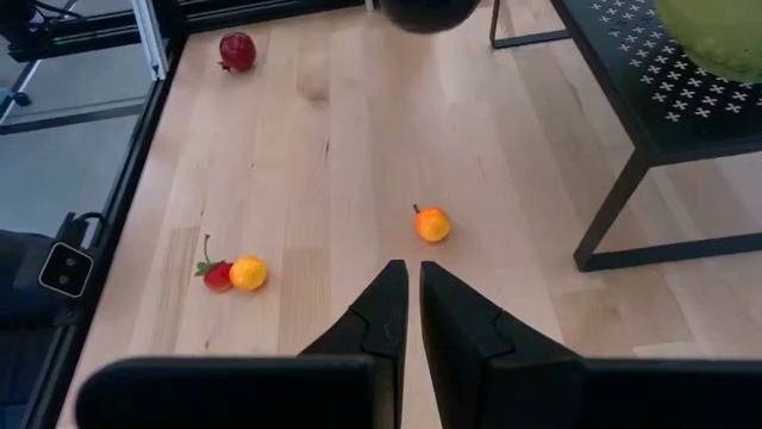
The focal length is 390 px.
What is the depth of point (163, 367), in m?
0.03
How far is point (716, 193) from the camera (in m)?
0.35
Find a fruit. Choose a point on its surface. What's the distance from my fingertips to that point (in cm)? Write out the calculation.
Where the fingertips would meet: at (416, 278), depth ≈ 10.9 cm
Fruit: at (432, 219), depth ≈ 34.5 cm
Forward = object depth − fingertip depth = 34.5 − 10.9 = 23.6 cm
Right of the fingertips ≈ 3.8 cm
Down from the fingertips ≈ -1.2 cm
Distance = √(forward² + right² + down²) = √(23.6² + 3.8² + (-1.2)²) = 23.9 cm
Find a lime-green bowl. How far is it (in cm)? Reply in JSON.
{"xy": [712, 25], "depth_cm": 18.2}
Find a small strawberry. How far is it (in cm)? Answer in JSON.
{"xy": [216, 269], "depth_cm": 35.8}
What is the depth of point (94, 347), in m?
0.35
